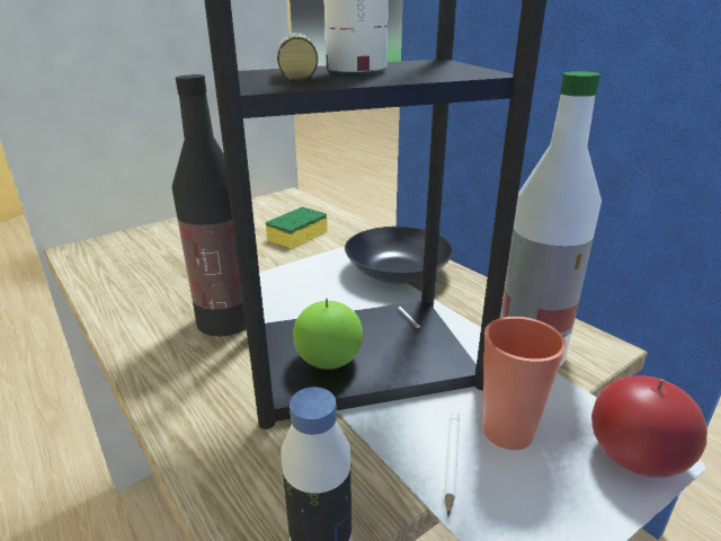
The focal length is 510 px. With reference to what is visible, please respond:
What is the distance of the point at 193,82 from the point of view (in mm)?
515

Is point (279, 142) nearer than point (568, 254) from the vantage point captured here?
No

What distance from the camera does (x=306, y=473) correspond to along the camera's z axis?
0.330m

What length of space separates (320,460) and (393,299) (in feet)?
1.303

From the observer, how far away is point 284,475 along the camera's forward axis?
0.346m

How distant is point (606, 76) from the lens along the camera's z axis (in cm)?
88.0

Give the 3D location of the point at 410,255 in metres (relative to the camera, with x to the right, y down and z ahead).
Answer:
(0.078, -0.024, 0.818)

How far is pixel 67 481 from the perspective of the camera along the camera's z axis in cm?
116.0

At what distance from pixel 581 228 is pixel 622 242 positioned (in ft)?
1.674

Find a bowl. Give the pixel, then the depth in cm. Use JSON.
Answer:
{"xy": [393, 253], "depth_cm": 82.4}

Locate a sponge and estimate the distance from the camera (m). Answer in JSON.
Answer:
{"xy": [296, 227], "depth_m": 0.853}

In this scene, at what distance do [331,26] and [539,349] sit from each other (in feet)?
1.088

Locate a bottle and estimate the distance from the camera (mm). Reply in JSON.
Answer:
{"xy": [557, 218], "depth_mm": 497}

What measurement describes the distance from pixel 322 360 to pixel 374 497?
5.59 inches

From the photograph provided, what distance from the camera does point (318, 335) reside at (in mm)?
513

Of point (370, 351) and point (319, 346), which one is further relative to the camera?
point (370, 351)

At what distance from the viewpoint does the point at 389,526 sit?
0.407 m

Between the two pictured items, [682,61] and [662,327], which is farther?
[662,327]

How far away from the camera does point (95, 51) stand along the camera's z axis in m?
0.805

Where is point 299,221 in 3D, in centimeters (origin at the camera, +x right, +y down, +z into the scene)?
(-10.6, -8.4, 87.4)
